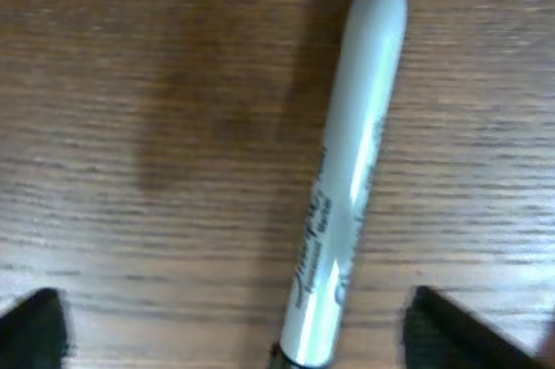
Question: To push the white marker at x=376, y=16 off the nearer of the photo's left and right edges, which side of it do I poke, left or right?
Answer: left

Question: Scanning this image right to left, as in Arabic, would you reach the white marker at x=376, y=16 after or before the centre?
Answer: before

